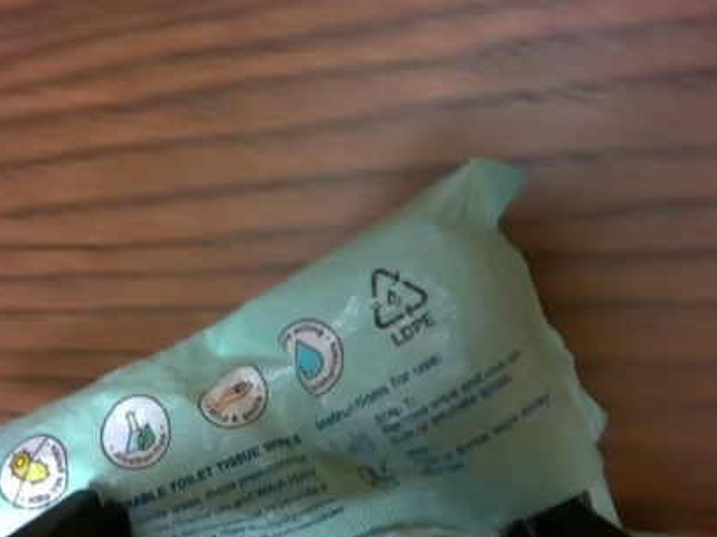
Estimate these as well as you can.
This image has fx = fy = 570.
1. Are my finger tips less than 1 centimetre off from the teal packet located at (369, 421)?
No
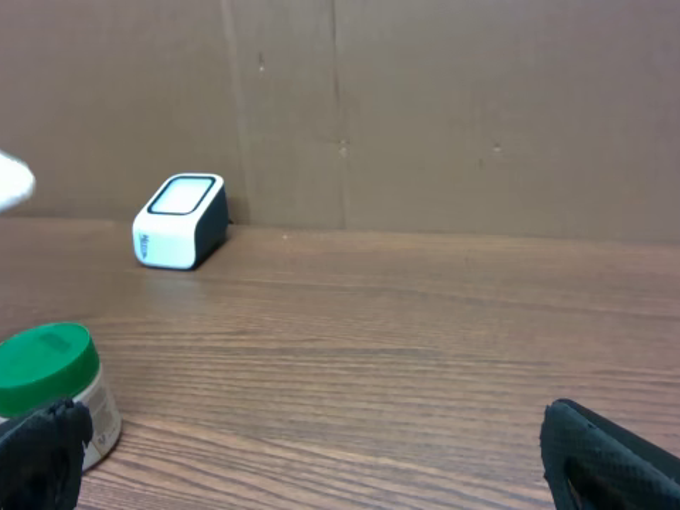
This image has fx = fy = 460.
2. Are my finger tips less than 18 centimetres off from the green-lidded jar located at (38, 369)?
No
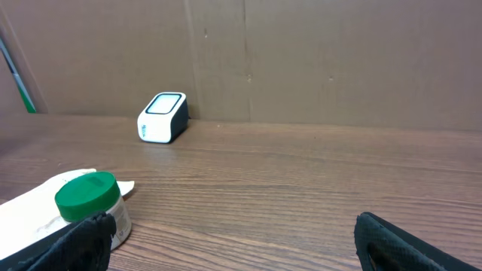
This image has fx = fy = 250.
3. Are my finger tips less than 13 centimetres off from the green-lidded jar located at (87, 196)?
No
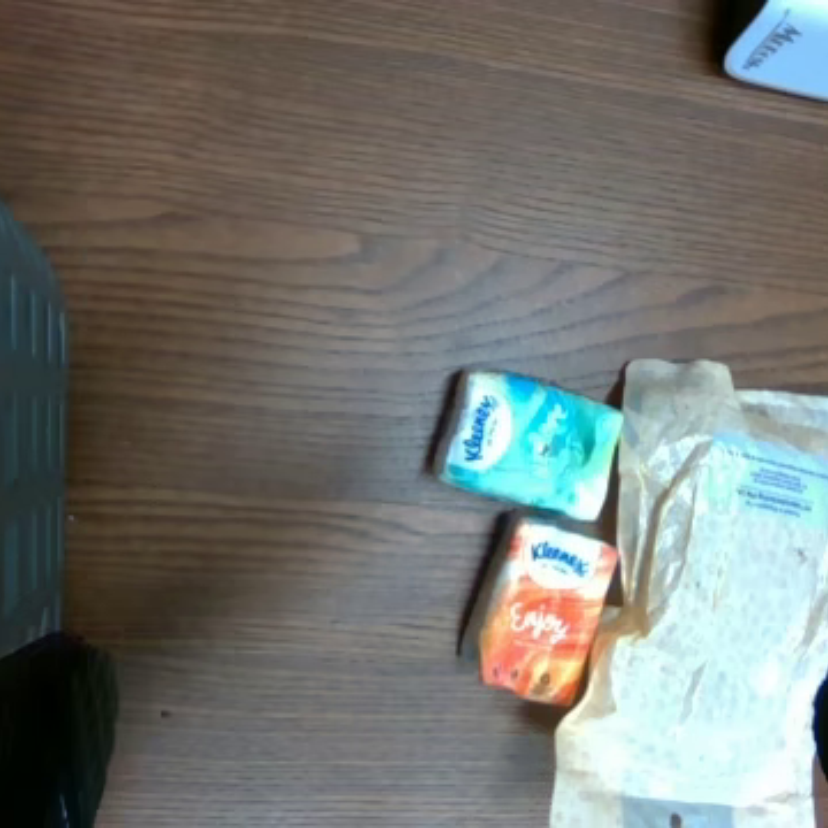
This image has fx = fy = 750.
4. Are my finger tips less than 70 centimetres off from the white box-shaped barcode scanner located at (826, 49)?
Yes
